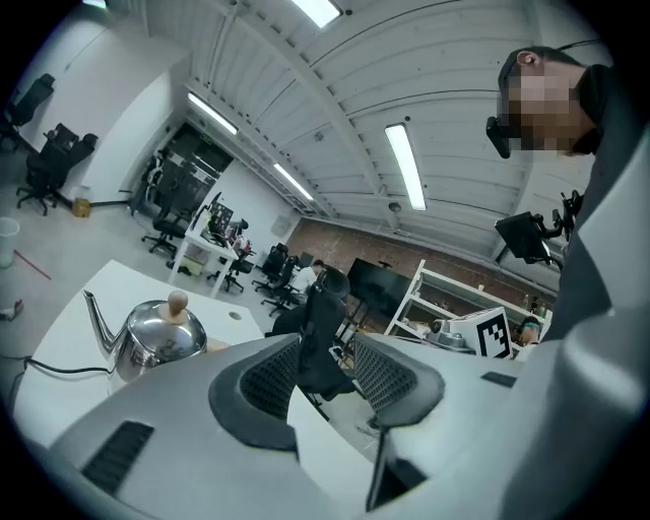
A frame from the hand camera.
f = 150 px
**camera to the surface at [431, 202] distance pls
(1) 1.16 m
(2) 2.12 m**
2

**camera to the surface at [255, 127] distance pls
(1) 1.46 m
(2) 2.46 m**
2

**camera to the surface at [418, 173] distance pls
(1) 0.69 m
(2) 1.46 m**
2

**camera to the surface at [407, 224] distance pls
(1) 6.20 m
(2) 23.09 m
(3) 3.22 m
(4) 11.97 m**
3

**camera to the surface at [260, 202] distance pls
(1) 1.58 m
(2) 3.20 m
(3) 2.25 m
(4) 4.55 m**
4

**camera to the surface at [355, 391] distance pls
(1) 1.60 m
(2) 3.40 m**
1

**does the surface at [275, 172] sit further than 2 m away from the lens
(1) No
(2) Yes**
2

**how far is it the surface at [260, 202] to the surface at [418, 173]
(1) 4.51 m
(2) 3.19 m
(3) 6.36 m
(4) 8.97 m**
1

